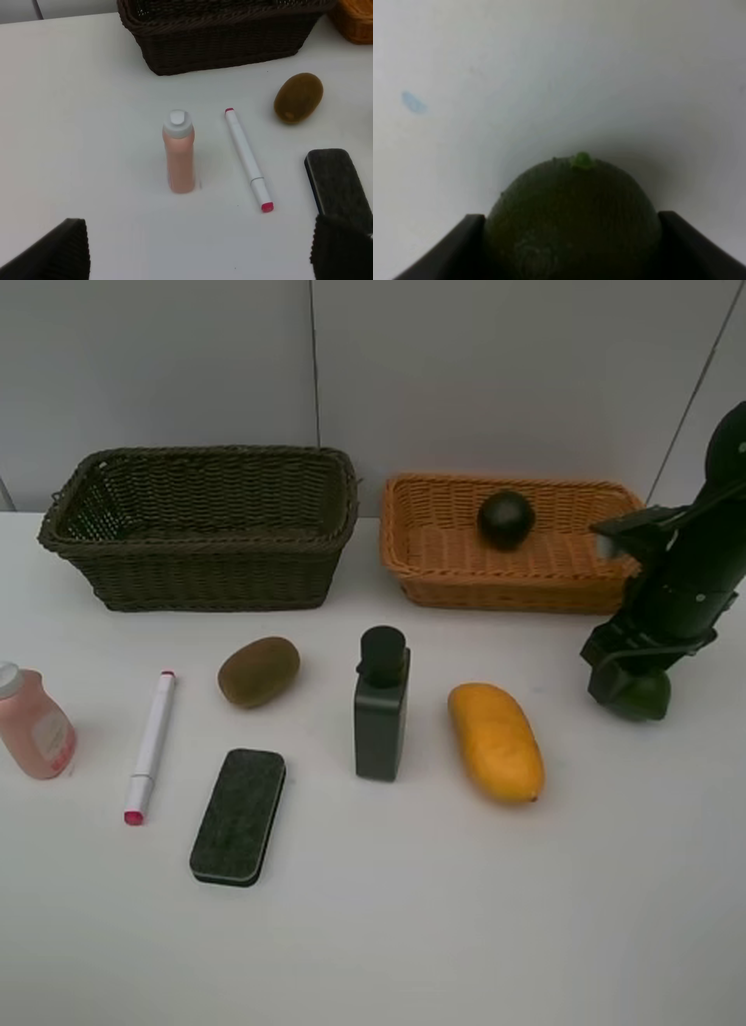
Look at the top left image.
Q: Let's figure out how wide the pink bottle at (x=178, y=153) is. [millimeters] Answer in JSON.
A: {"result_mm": 30}
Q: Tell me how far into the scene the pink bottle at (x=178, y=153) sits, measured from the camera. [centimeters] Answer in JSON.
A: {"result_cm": 36.7}
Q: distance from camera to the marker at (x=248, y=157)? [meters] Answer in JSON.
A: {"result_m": 0.444}
